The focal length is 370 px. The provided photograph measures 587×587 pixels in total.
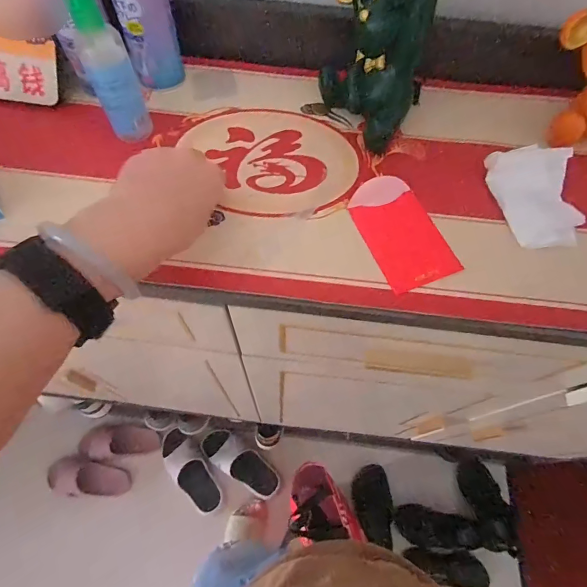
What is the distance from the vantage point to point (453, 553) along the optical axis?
3.416 feet

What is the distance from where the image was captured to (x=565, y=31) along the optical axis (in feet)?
1.082

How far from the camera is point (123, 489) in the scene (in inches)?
45.97

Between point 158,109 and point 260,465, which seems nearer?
point 158,109

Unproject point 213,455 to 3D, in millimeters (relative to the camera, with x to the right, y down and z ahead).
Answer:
(-248, 500, 1150)

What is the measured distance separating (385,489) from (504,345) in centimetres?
95.6

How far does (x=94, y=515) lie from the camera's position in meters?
1.150

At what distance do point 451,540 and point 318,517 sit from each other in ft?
1.390

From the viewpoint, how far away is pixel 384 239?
0.339 metres

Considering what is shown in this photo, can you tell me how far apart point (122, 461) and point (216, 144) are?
114.7 centimetres

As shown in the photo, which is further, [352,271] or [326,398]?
[326,398]

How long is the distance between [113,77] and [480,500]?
137.0 centimetres

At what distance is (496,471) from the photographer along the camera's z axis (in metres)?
1.185

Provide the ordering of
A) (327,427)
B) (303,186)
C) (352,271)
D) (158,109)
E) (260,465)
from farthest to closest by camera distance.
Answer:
(260,465) > (327,427) > (158,109) > (303,186) > (352,271)

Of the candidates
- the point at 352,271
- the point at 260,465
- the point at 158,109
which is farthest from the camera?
the point at 260,465

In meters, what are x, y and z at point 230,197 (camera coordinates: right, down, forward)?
(-0.059, -0.091, 0.352)

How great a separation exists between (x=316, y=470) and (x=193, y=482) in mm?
405

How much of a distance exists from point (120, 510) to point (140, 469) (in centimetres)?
13.4

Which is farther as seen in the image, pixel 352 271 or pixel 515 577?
pixel 515 577

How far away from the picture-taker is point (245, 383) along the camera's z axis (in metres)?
0.992

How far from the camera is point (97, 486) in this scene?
1.162 m

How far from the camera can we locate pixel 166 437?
3.888 feet

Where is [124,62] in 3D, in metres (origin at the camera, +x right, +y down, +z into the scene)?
(-0.150, -0.205, 0.330)
